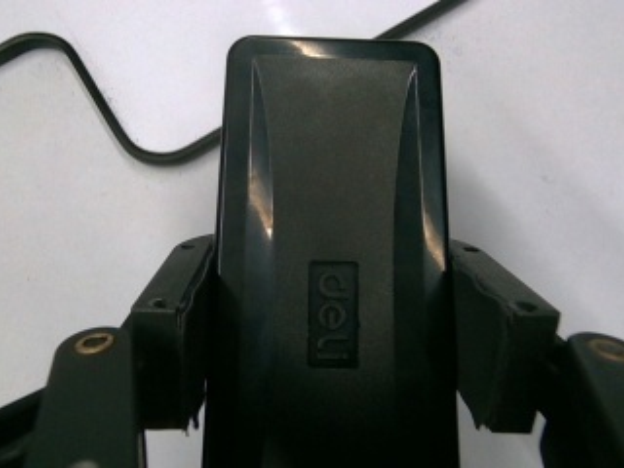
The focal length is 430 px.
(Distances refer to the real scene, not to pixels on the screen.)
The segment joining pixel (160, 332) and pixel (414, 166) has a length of two inches.
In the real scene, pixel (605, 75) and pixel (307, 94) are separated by five inches, point to point.
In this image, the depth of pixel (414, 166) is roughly three inches.
